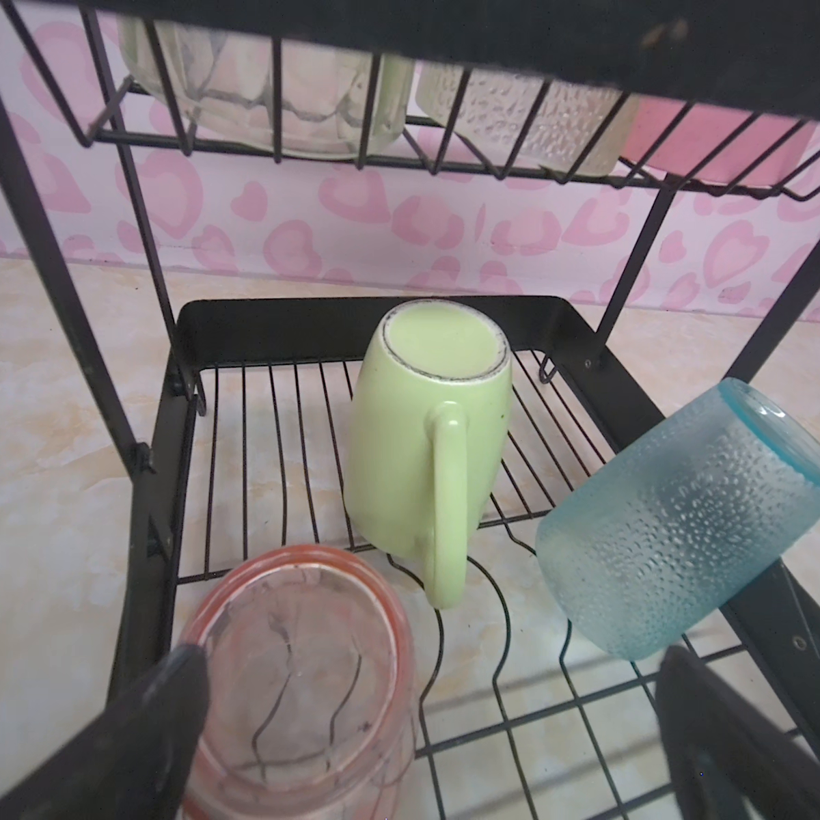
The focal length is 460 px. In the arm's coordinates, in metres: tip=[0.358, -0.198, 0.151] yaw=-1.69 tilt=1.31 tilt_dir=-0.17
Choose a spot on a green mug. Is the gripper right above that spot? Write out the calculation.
Green mug: pixel (432, 400)
Spot straight below the gripper: (401, 727)
Offset right in the image ≈ 0.007 m
Offset up in the image ≈ 0.101 m
Image right, in the arm's axes = (cos(yaw), sin(yaw)) = (cos(-1.69), sin(-1.69)) = (-0.119, -0.993)
Image up, in the arm's axes = (-sin(yaw), cos(yaw)) = (0.993, -0.119)
Move = offset right * image right + offset up * image up = 0.007 * (-0.119, -0.993) + 0.101 * (0.993, -0.119) = (0.099, -0.019) m
New position = tip + move = (0.358, -0.198) + (0.099, -0.019) = (0.457, -0.217) m
Length of the move = sqrt(0.099^2 + (-0.019)^2) = 0.101 m
Lined up (within 0.02 m)? 0.101 >= 0.02, so no
